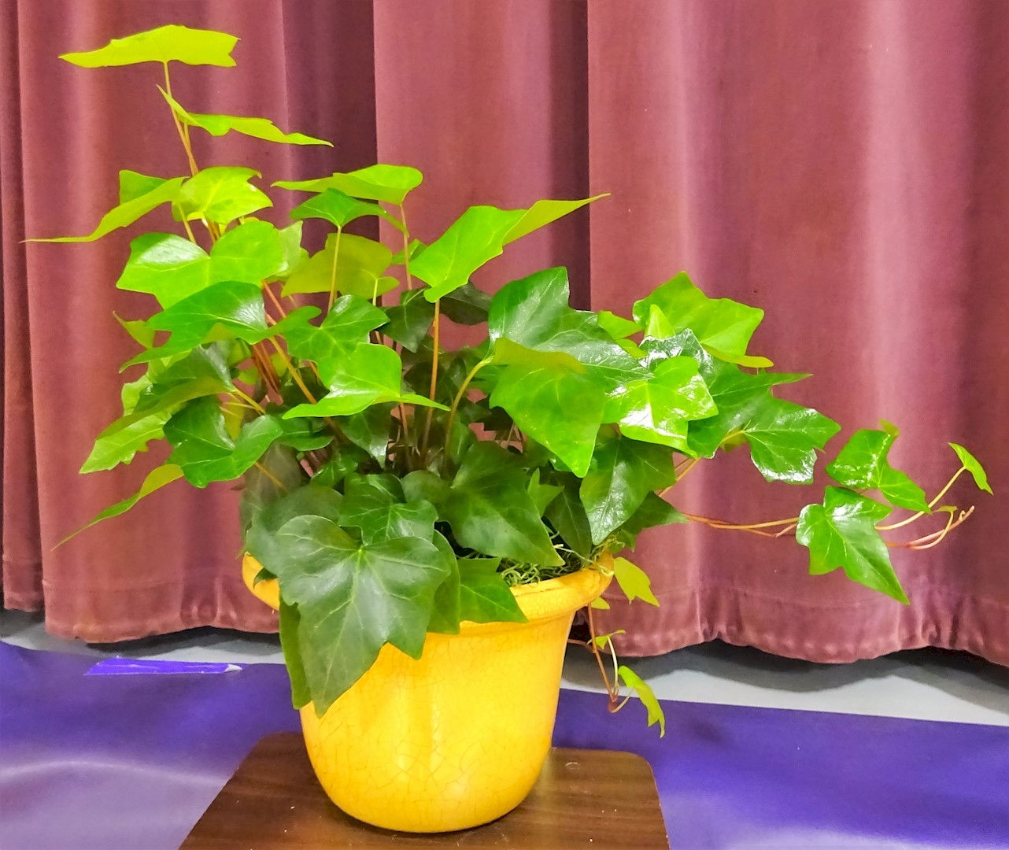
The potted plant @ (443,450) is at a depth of 59cm.
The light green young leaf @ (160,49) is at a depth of 53cm.
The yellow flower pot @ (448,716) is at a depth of 58cm.
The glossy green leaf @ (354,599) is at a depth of 49cm.
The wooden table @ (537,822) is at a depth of 64cm.
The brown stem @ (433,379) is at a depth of 56cm.
